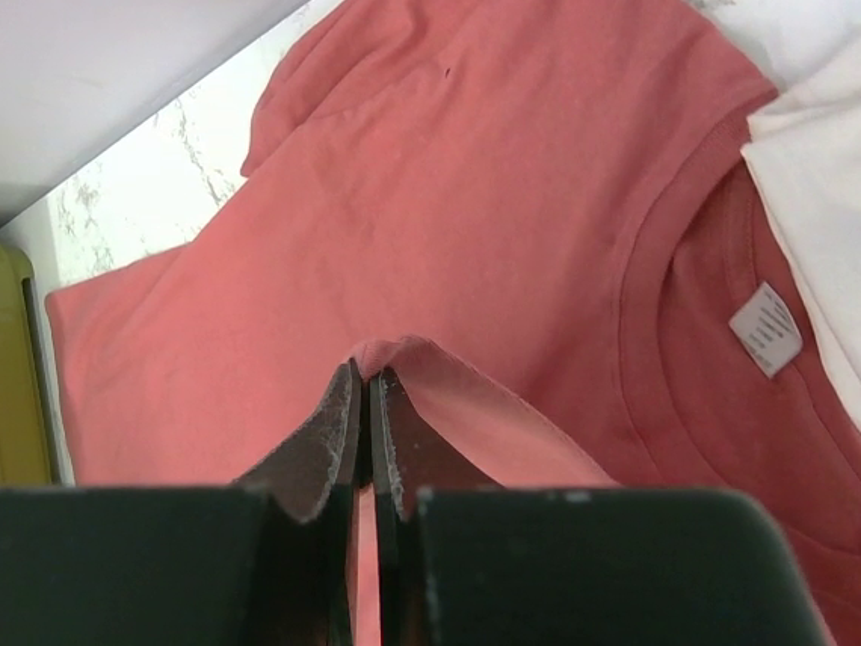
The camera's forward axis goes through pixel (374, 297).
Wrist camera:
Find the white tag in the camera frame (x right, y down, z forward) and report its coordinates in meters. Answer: 0.161, 0.012, 0.241
